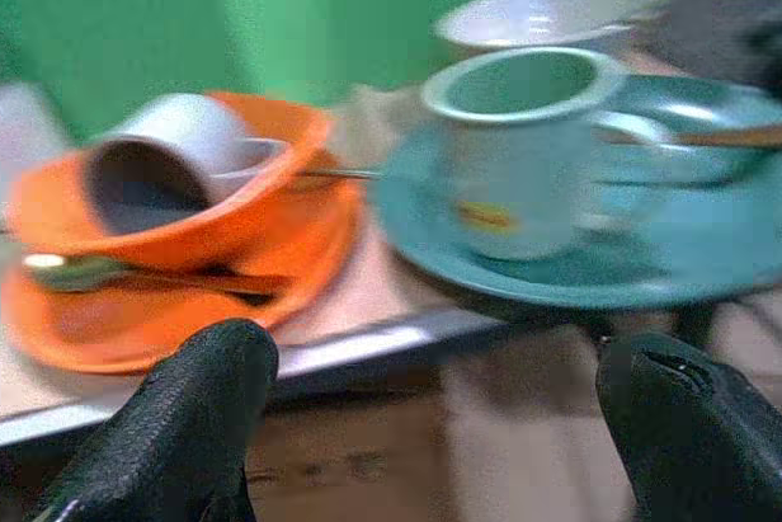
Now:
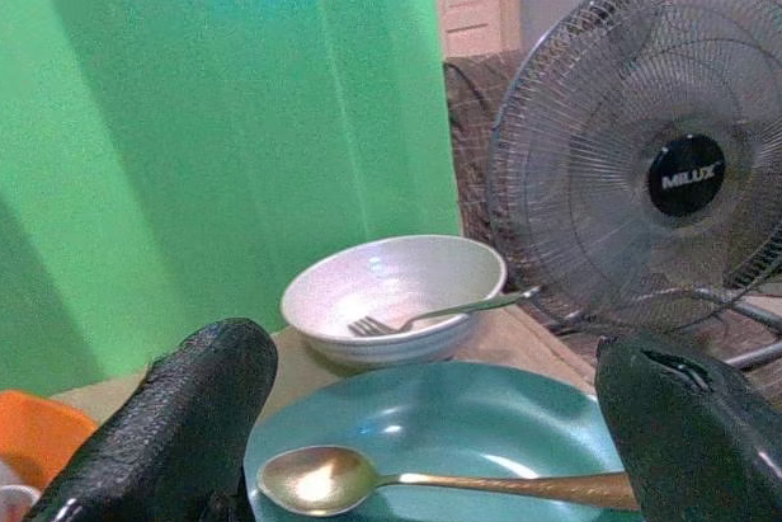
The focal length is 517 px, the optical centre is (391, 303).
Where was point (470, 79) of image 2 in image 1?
out of view
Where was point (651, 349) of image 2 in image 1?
on the gripper
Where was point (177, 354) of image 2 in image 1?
on the gripper
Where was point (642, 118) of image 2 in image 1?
out of view
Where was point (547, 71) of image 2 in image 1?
out of view
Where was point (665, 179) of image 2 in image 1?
out of view
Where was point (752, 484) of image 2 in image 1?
on the gripper
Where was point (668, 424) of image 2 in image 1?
on the gripper
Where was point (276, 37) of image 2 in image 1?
out of view
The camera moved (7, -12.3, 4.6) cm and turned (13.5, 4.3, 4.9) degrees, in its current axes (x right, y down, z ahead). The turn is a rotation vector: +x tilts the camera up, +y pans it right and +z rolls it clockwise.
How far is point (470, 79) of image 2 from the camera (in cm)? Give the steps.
Match in image 1: out of view, so can't triangulate
Estimated depth ~ 83.8 cm
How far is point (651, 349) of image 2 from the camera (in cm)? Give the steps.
Match in image 1: it moves with the camera, so can't triangulate
Estimated depth ~ 8.6 cm
